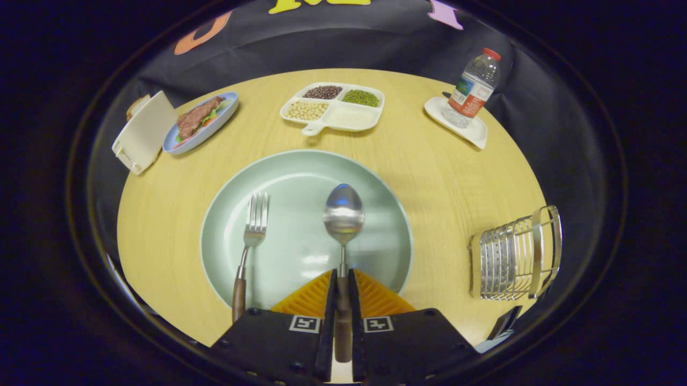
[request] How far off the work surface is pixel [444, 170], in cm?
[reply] approximately 0.0cm
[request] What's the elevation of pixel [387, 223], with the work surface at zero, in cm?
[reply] approximately 1.6cm
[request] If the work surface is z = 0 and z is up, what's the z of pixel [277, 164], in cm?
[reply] approximately 2.3cm
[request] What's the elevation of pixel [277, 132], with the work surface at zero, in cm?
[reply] approximately 0.0cm
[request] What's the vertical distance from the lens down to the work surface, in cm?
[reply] approximately 17.2cm
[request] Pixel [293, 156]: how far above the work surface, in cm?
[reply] approximately 2.8cm
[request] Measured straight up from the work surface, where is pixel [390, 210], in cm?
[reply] approximately 2.2cm
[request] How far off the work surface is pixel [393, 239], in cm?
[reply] approximately 1.5cm
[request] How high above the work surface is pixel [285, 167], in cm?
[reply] approximately 1.9cm
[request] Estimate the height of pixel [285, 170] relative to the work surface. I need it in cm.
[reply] approximately 1.6cm
